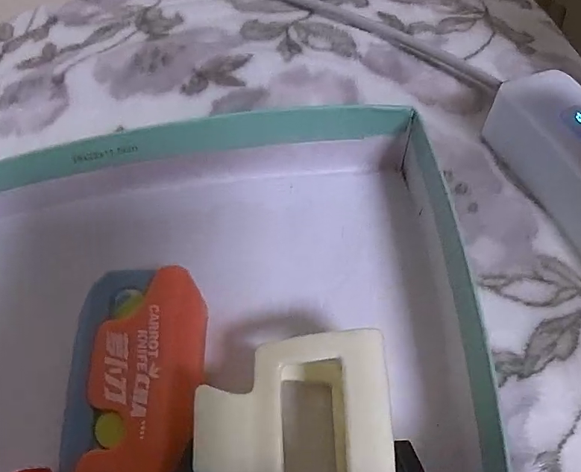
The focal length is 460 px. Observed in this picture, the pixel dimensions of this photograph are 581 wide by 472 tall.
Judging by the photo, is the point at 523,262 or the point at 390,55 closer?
the point at 523,262

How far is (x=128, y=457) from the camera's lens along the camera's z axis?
0.336ft

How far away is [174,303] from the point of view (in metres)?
0.126

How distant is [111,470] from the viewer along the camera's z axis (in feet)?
0.330

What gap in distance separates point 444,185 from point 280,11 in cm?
17.0

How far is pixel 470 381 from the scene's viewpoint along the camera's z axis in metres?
0.116

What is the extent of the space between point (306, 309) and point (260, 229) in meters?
0.035

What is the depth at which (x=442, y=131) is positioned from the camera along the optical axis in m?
0.191

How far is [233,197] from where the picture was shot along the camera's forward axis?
0.560ft

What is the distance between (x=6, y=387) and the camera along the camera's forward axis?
0.135m

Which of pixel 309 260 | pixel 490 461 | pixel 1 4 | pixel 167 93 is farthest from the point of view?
pixel 1 4

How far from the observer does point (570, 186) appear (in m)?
0.151

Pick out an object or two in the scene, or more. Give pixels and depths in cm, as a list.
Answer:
- orange carrot knife toy (139, 372): 11.4 cm

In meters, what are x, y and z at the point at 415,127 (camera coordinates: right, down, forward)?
(0.043, -0.039, 0.156)

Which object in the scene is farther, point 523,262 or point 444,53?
point 444,53

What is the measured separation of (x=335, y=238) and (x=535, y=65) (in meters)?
0.174

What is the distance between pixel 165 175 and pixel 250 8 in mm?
141

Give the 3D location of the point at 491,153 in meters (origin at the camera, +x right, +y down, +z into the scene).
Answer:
(0.086, -0.039, 0.185)
